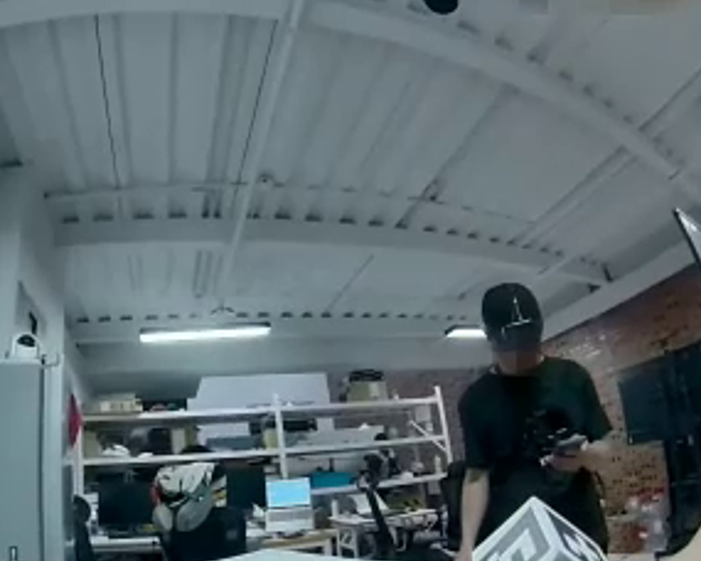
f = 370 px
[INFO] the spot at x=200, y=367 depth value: 365 cm
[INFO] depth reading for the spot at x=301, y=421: 382 cm
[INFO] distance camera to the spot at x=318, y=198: 267 cm
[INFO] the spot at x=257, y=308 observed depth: 383 cm
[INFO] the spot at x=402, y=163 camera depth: 258 cm
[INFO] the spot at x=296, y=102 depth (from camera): 199 cm
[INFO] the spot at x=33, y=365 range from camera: 68 cm
